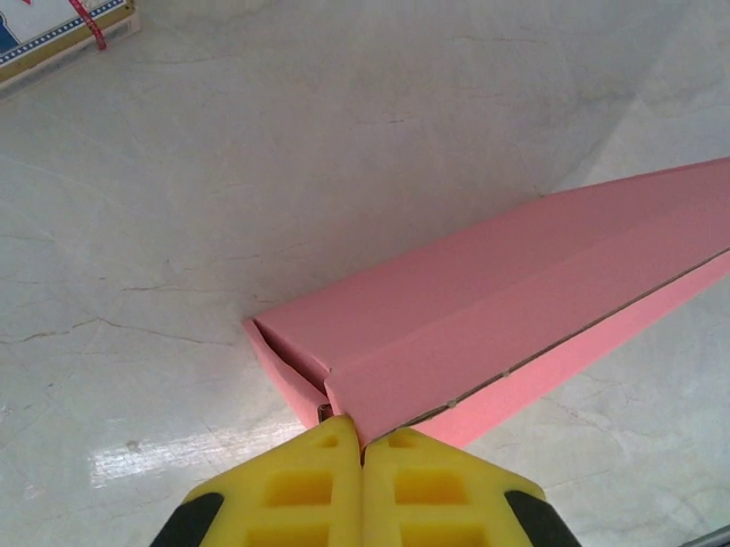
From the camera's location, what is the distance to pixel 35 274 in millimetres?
182

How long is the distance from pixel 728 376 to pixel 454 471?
450mm

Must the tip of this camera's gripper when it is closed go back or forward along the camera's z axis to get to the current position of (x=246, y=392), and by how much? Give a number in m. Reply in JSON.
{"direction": "forward", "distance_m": 0.130}

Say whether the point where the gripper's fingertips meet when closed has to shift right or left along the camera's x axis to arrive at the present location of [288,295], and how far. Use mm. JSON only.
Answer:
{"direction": "left", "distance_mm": 36}

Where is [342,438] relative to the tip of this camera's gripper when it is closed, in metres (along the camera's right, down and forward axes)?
(-0.004, -0.006, -0.012)

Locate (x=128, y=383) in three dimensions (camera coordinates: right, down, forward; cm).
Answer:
(-10.4, 4.9, 20.1)

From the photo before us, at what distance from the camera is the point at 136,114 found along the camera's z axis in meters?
0.190

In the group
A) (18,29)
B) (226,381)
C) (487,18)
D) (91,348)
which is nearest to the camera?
(18,29)

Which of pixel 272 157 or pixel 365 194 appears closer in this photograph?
pixel 272 157

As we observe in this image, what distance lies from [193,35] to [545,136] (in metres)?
0.208

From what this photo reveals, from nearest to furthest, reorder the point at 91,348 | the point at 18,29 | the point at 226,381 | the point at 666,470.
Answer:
1. the point at 18,29
2. the point at 91,348
3. the point at 226,381
4. the point at 666,470

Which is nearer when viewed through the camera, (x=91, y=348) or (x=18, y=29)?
(x=18, y=29)

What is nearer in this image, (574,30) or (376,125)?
(376,125)

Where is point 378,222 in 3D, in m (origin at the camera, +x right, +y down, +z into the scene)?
(0.010, -0.028, 0.240)

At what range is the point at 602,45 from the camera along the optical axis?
0.948ft

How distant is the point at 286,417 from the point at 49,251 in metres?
0.133

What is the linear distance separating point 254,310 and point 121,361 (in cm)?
6.3

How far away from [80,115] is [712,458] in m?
0.531

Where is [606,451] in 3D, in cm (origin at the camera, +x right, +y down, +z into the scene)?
(18.8, 13.5, 33.7)

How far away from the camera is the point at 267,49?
0.208 m

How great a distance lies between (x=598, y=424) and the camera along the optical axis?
33.0 cm

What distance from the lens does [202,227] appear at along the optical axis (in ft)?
0.675

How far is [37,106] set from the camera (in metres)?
0.176

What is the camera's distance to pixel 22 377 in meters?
0.185

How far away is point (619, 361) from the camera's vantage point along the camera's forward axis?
0.331m

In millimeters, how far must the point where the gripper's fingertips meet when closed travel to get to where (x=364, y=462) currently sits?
21

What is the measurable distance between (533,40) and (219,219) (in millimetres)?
213
